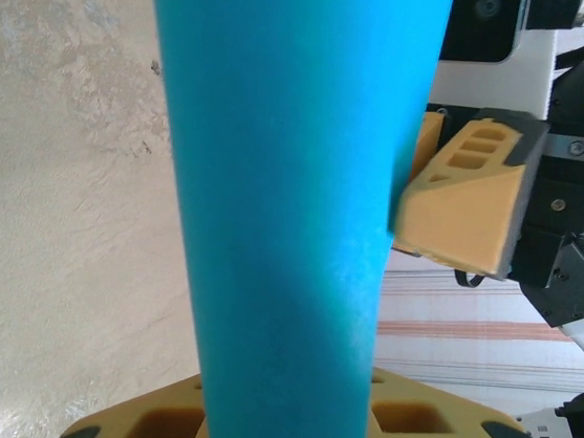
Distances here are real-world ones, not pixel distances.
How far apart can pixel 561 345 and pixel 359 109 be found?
832mm

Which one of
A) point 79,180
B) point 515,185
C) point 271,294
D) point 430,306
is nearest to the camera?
point 271,294

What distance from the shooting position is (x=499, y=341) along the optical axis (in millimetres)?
734

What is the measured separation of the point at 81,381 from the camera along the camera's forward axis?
0.253 metres

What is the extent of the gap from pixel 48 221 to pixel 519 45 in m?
0.255

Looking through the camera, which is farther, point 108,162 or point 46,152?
point 108,162

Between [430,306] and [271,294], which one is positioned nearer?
[271,294]

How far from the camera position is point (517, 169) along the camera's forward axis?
118 mm

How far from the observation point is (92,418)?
0.066 meters

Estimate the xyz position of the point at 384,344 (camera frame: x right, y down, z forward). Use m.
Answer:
(0.184, 0.250, 0.814)

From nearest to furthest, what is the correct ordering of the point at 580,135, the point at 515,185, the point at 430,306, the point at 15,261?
the point at 515,185 → the point at 580,135 → the point at 15,261 → the point at 430,306

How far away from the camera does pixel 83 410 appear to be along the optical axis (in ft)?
0.830

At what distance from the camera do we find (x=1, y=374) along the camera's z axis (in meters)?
0.206

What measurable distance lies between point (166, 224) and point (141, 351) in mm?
105

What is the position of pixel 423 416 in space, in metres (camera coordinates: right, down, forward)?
(0.023, 0.034, 0.070)

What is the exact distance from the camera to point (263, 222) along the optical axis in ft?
0.139

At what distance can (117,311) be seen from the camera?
0.287 metres

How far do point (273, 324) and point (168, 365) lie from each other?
32.8 cm

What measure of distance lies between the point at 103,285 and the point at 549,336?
734 millimetres

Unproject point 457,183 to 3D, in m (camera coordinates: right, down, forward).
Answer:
(0.047, -0.010, 0.116)

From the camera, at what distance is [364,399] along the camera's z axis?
52 millimetres

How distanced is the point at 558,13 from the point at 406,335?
0.723m

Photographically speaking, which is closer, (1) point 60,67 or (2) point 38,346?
(2) point 38,346
